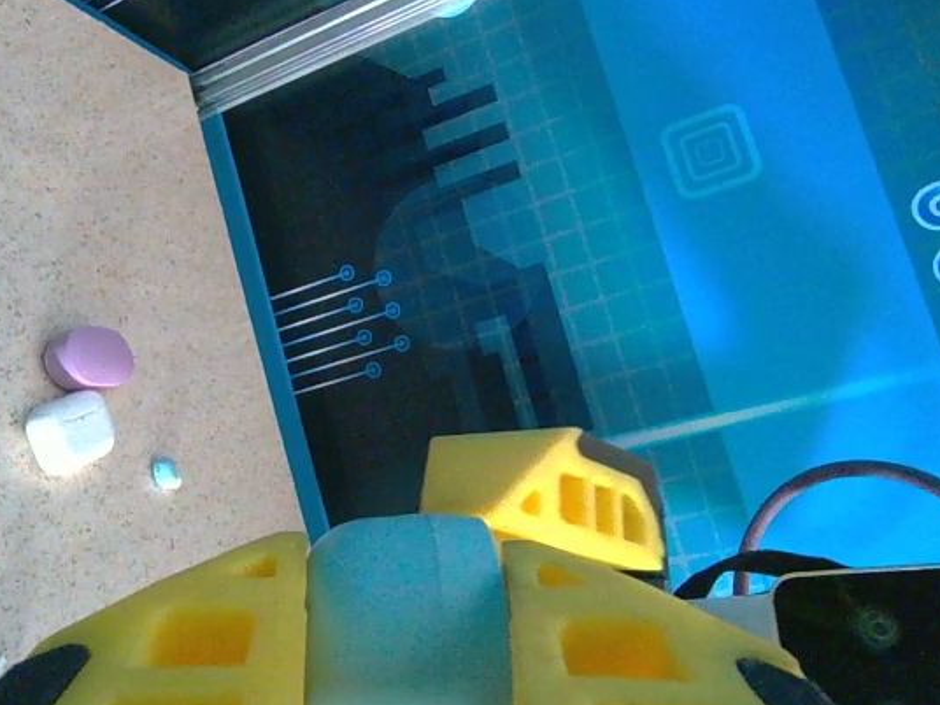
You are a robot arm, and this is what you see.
### In the real world, how wide is the rounded purple case located at column 86, row 358? Reply in plain English.
In reality, the rounded purple case located at column 86, row 358 is 40 millimetres wide.

### I'd like the real length of the rounded purple case located at column 86, row 358, please. Reply in plain English.
A ruler laid along the rounded purple case located at column 86, row 358 would read about 58 millimetres.

